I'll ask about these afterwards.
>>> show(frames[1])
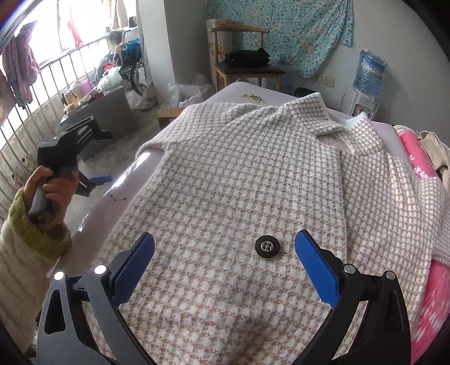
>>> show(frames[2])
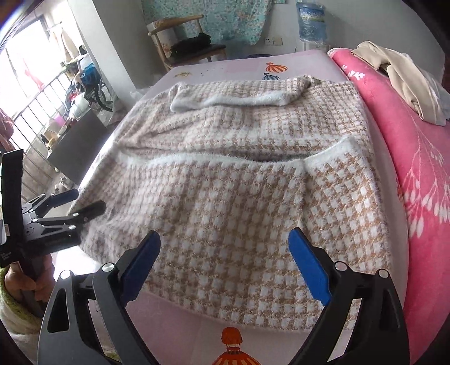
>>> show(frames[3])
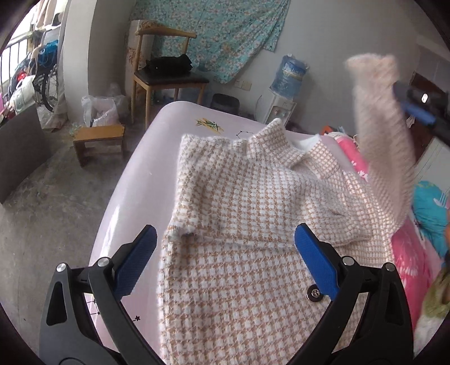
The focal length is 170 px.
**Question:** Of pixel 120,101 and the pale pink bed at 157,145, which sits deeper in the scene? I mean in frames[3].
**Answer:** pixel 120,101

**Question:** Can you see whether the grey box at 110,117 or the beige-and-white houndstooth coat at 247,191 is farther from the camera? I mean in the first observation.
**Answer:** grey box

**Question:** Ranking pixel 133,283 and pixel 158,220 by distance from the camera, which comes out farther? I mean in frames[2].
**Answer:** pixel 158,220

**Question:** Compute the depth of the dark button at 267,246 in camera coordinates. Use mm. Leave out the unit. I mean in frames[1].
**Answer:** 158

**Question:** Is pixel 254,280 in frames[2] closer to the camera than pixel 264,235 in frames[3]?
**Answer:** Yep

